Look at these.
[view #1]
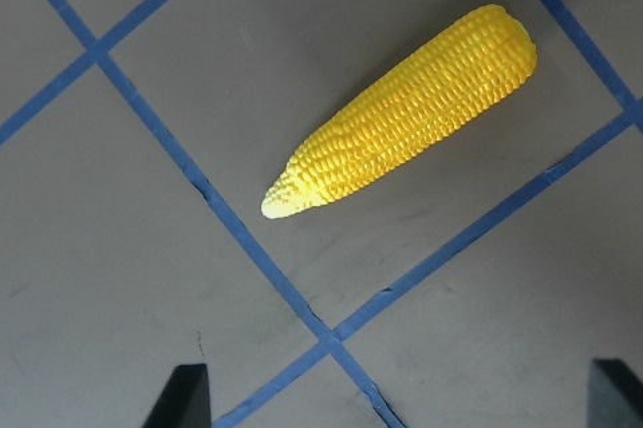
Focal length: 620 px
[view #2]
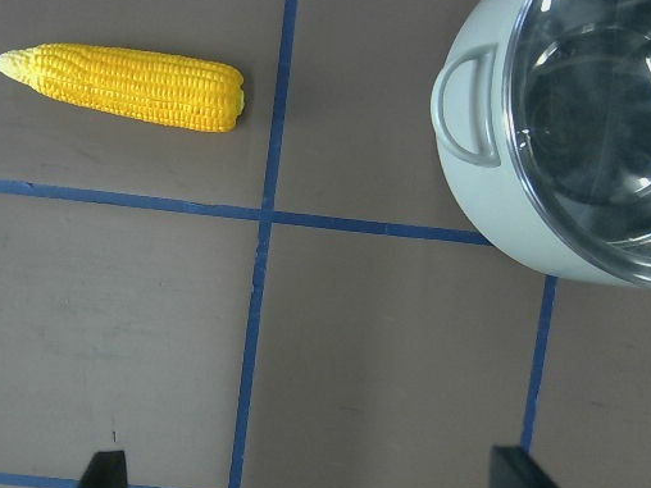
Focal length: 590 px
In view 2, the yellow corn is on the left.
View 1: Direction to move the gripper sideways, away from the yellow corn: left.
